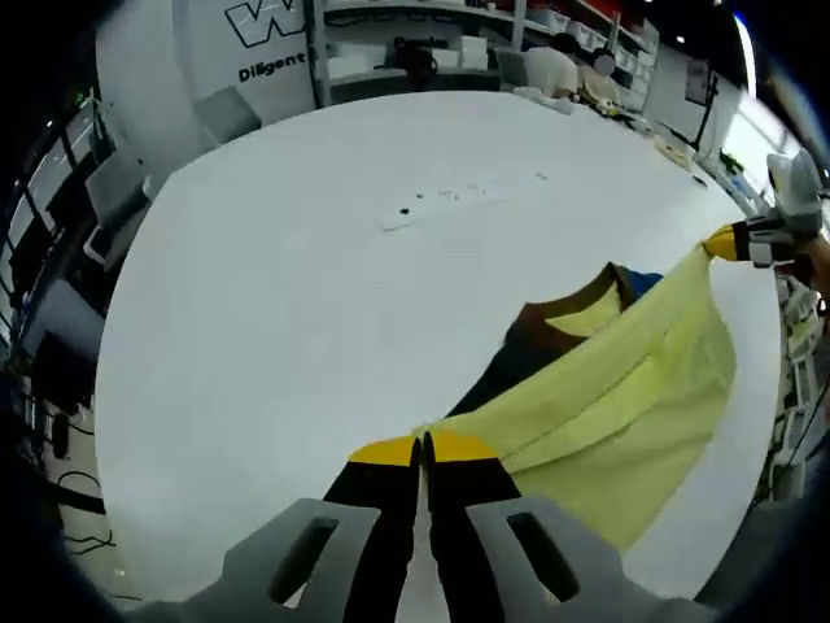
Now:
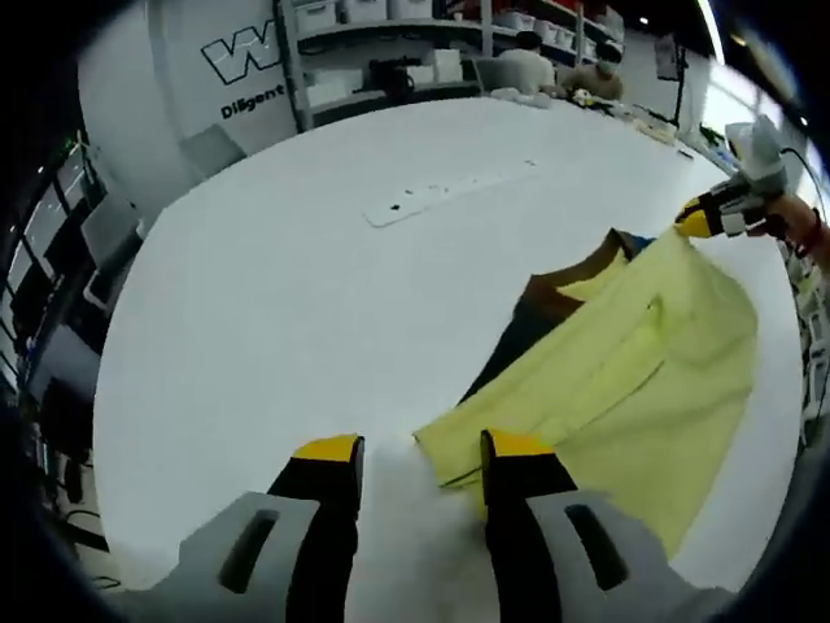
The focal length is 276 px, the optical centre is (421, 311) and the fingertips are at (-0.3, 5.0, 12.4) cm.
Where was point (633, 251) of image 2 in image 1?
[626, 287]
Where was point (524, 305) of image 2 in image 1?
[515, 333]
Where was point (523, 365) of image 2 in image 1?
[515, 395]
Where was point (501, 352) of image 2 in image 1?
[487, 374]
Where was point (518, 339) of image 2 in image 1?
[508, 365]
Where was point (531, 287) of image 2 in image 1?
[523, 315]
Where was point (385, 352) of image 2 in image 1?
[382, 359]
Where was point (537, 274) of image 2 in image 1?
[531, 302]
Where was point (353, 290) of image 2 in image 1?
[358, 294]
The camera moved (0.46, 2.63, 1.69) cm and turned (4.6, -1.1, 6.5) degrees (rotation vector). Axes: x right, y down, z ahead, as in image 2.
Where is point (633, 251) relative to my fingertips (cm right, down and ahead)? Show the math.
Match in image 1: (626, 287)
Lens distortion: too large to triangulate
Depth ≈ 20.0 cm
Right of the camera ≈ 20.3 cm
Down from the camera ≈ -5.8 cm
From the fingertips = (right, down, depth) - fingertips = (20.3, -5.8, 20.0) - (-0.3, 5.0, 12.4) = (20.6, -10.8, 7.6) cm
Would the fingertips close on that exact spot? no
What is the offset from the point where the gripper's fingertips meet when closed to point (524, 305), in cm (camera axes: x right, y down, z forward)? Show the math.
Match in image 1: (515, 333)
Lens distortion: small
With the camera's turn undone = (515, 333) rotated by (-4.6, 1.1, -6.5) degrees = (525, 344)
Disparity in y = 344 - 305 = 39 px
Pixels from centre = 344 - 311 = 33 px
Depth = (focal length · move down - pixels from centre · move ahead) / disparity = (276 · 2.63 - 33 · 1.69) / 39 = (725.88 - 55.77) / 39 = 670.11 / 39 = 17.2 cm
Right of the camera ≈ 6.8 cm
Down from the camera ≈ -0.4 cm
From the fingertips = (right, down, depth) - fingertips = (6.8, -0.4, 17.2) - (-0.3, 5.0, 12.4) = (7.1, -5.4, 4.8) cm
Would the fingertips close on that exact spot? no
